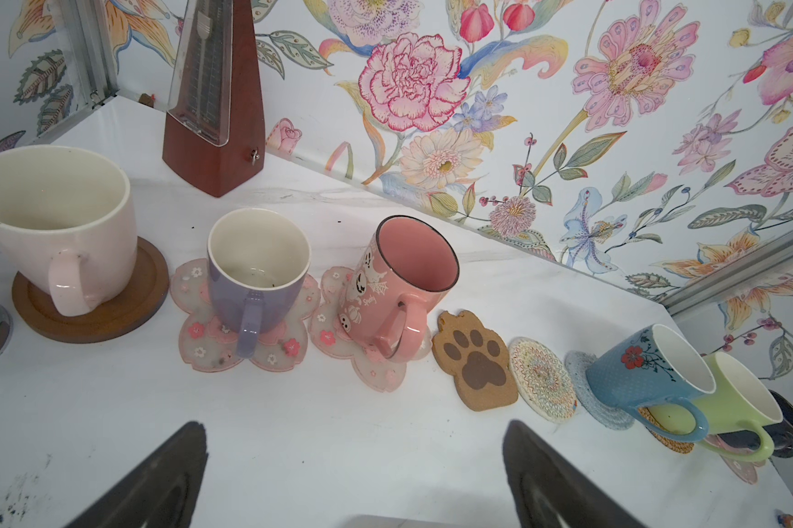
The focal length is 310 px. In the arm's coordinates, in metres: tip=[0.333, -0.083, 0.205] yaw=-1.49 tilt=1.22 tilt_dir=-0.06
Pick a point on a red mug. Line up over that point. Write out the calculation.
Red mug: at (406, 299)
Spot straight below the gripper: (262, 512)
Offset right in the image ~ 0.081 m
Offset up in the image ~ 0.129 m
Image right, in the arm's axes = (cos(yaw), sin(yaw)) = (cos(-1.49), sin(-1.49)) = (0.081, -0.997)
Image up, in the arm's axes = (-sin(yaw), cos(yaw)) = (0.997, 0.081)
Move = offset right * image right + offset up * image up = 0.081 * (0.081, -0.997) + 0.129 * (0.997, 0.081) = (0.135, -0.070) m
Target = tip + move = (0.333, -0.083) + (0.135, -0.070) = (0.468, -0.153) m
Distance to move = sqrt(0.135**2 + (-0.070)**2) = 0.152 m
Lined up before moving (within 0.02 m)? 0.152 >= 0.02, so no
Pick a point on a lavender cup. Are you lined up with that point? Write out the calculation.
Lavender cup: at (257, 245)
Spot straight below the gripper: (262, 512)
Offset right in the image ~ -0.049 m
Offset up in the image ~ 0.201 m
Image right, in the arm's axes = (cos(yaw), sin(yaw)) = (cos(-1.49), sin(-1.49)) = (0.081, -0.997)
Image up, in the arm's axes = (-sin(yaw), cos(yaw)) = (0.997, 0.081)
Move = offset right * image right + offset up * image up = -0.049 * (0.081, -0.997) + 0.201 * (0.997, 0.081) = (0.196, 0.065) m
Target = tip + move = (0.333, -0.083) + (0.196, 0.065) = (0.529, -0.018) m
Distance to move = sqrt(0.196**2 + 0.065**2) = 0.206 m
Lined up (within 0.02 m)? 0.206 >= 0.02, so no
